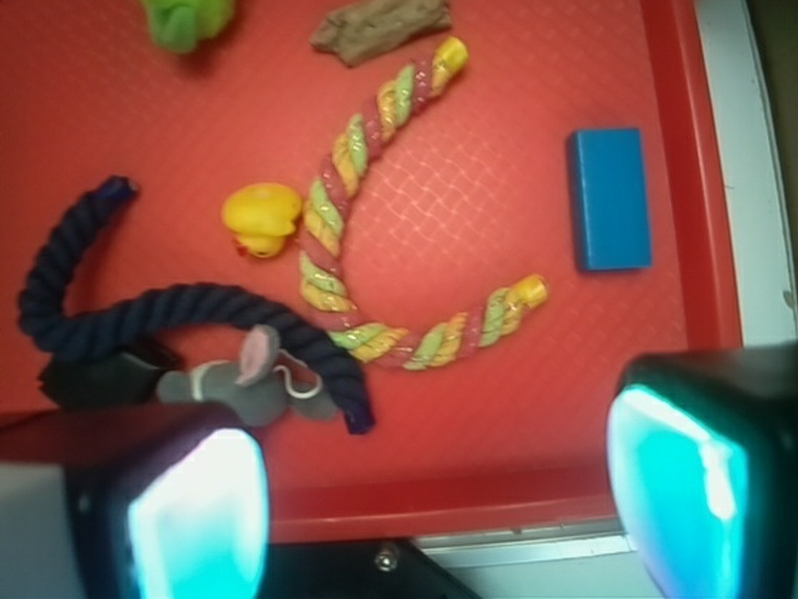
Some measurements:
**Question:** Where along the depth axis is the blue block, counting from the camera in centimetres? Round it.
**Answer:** 21

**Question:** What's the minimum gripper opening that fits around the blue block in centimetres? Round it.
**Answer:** 3

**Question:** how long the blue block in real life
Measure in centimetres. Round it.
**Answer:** 6

